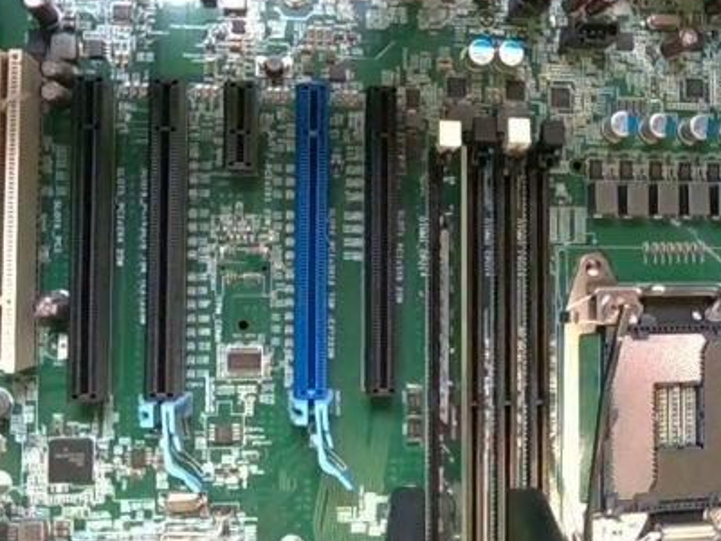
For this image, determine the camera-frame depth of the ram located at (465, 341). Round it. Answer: Around 8 inches
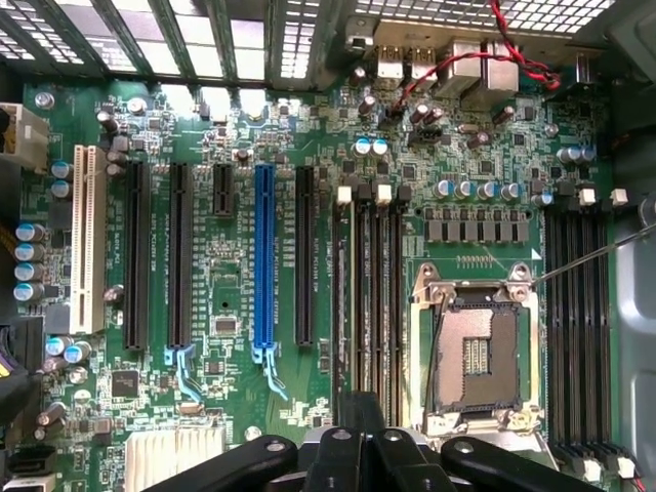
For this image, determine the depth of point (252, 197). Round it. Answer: Around 8 inches
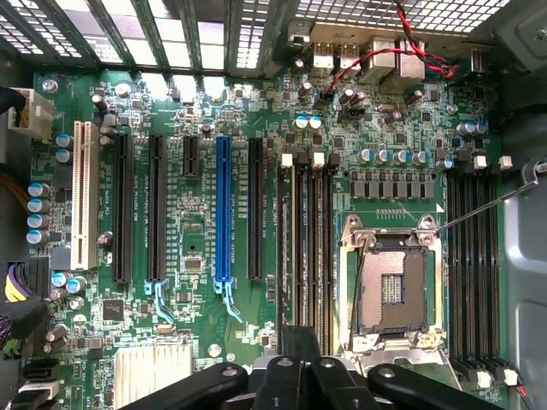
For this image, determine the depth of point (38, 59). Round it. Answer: Around 8 inches
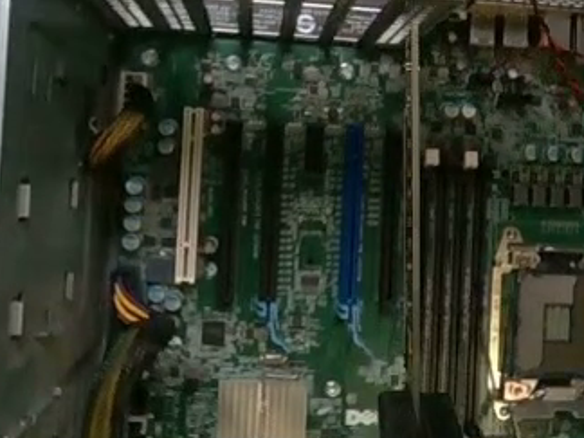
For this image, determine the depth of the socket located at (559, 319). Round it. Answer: Around 15 inches
